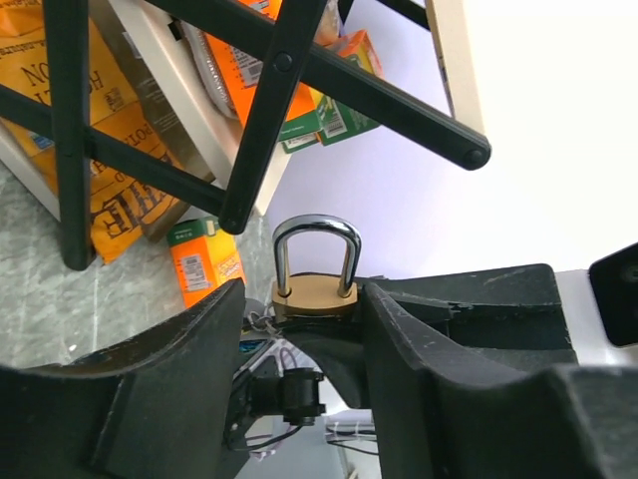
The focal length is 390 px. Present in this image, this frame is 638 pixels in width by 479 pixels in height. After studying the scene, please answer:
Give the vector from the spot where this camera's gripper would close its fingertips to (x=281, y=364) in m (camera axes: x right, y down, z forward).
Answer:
(-0.065, 0.225, 0.622)

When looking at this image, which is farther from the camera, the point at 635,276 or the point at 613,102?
the point at 613,102

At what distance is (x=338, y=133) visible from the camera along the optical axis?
40.5 cm

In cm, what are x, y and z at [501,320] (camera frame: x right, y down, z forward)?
(8.5, 3.6, 17.8)

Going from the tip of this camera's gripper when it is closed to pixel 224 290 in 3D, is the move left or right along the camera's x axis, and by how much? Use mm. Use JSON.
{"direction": "left", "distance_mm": 24}

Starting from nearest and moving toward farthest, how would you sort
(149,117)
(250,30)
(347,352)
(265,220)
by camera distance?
1. (347,352)
2. (250,30)
3. (149,117)
4. (265,220)

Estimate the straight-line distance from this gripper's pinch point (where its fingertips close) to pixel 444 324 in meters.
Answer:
0.075

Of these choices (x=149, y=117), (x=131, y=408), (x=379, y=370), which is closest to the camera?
(x=131, y=408)

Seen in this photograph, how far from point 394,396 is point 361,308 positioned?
62mm

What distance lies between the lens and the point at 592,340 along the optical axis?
6.89 inches

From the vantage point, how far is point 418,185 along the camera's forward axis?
79.9 cm

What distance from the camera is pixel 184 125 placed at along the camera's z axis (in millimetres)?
315

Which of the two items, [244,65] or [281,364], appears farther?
[281,364]

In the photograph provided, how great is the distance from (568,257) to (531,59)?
37.6cm

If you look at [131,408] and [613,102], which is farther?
[613,102]

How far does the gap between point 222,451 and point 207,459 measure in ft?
1.835

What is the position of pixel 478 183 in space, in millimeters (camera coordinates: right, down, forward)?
(317, -116, 765)

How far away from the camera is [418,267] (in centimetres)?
83.5

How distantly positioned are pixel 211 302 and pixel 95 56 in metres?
0.437

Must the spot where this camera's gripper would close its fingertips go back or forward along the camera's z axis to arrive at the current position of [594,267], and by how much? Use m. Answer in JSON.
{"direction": "forward", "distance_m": 0.037}

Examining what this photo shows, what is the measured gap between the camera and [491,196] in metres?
0.763

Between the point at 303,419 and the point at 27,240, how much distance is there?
1.472ft

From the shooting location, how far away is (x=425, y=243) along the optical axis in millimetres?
819

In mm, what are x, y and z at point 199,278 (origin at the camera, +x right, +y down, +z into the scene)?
(-169, 53, 560)

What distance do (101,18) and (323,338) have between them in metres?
0.490

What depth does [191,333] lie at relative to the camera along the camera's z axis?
91mm

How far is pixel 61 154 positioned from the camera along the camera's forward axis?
323 millimetres
